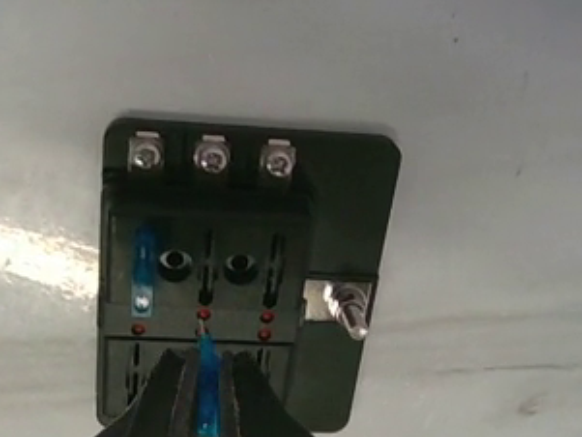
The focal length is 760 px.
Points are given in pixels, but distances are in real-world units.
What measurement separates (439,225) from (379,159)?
0.028m

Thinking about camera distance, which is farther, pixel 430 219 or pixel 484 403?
pixel 484 403

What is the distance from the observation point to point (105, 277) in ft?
0.563

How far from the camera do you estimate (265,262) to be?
174 millimetres

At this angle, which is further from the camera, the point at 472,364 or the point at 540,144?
the point at 472,364

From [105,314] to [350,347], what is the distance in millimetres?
67

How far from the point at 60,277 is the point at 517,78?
12.2cm

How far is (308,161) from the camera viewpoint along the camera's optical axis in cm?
18.3

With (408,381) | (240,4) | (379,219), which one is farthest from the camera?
(408,381)

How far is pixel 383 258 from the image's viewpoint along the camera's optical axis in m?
0.202

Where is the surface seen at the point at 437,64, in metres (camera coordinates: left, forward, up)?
(-0.034, 0.184, 0.036)

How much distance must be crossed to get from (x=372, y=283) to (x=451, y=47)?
0.060m

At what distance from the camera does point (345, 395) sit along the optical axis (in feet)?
0.693

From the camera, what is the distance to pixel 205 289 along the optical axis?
173 mm

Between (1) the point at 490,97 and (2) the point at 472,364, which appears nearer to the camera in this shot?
(1) the point at 490,97

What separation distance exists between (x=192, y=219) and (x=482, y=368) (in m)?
0.103

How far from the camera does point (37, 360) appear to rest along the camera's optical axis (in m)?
0.198

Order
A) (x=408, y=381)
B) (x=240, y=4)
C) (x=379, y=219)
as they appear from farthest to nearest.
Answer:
(x=408, y=381), (x=379, y=219), (x=240, y=4)

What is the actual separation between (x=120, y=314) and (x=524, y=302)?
11.2 centimetres

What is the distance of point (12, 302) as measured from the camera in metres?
0.190

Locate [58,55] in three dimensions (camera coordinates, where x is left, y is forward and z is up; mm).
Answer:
(52, 169, 36)

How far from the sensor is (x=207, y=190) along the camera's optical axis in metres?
0.175

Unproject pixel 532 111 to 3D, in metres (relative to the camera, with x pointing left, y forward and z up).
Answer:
(-0.058, 0.193, 0.026)
